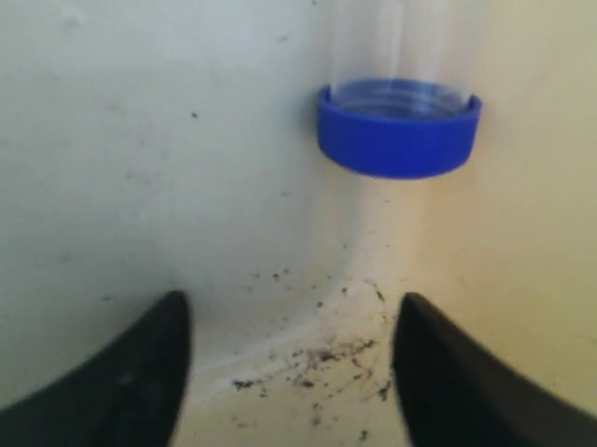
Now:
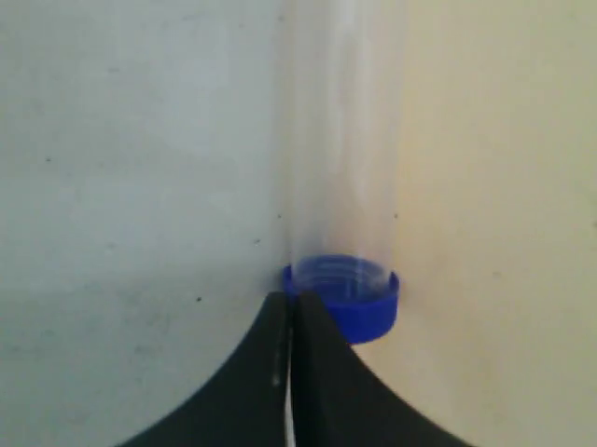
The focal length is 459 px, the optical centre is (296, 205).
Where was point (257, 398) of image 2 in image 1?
on the gripper
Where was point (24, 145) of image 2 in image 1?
out of view
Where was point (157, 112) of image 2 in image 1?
out of view
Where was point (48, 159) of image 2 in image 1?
out of view
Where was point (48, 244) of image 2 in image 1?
[52, 25]
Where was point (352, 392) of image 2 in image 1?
on the gripper
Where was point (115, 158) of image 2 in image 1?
out of view
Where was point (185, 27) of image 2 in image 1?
out of view
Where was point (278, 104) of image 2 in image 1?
out of view
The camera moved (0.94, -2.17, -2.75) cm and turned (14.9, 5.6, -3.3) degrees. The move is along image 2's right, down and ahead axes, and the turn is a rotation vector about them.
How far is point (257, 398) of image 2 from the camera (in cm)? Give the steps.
Same point in image 1: it moves with the camera, so can't triangulate
Depth: about 7.1 cm
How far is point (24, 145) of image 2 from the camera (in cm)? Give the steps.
Same point in image 1: out of view, so can't triangulate
Depth: about 10.1 cm
